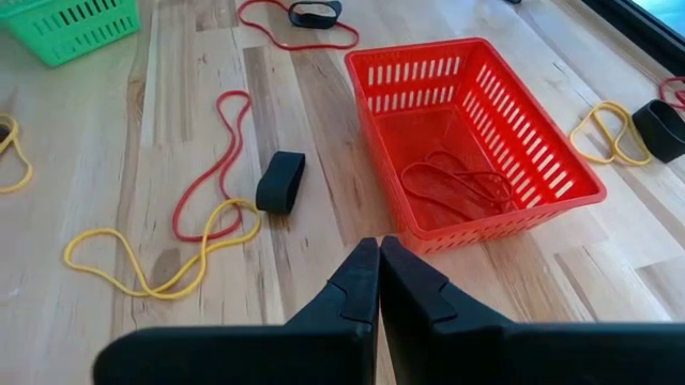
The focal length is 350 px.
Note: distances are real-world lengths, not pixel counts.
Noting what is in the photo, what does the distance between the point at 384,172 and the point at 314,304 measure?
148mm

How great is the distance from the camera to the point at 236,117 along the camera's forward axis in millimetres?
287

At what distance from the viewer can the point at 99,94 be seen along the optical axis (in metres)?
0.30

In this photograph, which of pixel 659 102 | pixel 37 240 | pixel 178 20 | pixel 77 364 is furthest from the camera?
pixel 178 20

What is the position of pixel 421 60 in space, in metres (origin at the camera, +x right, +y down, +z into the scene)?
(0.054, -0.102, 0.262)

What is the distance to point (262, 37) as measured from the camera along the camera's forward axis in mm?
353

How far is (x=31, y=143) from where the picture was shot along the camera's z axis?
0.26 meters

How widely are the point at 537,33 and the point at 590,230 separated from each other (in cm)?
24.6

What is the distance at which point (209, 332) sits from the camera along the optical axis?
0.03 m

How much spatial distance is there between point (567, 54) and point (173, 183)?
1.285 ft

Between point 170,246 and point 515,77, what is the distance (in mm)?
256

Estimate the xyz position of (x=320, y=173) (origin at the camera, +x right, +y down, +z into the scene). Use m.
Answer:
(-0.022, -0.015, 0.257)

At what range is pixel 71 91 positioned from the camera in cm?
29.8

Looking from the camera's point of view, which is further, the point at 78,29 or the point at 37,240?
the point at 78,29

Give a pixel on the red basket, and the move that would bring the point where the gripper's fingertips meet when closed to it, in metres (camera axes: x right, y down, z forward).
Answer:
[514, 135], offset (0.104, -0.060, 0.133)

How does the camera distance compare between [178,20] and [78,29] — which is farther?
[178,20]

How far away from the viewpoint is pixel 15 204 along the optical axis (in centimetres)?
23.2

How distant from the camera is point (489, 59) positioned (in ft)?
0.85
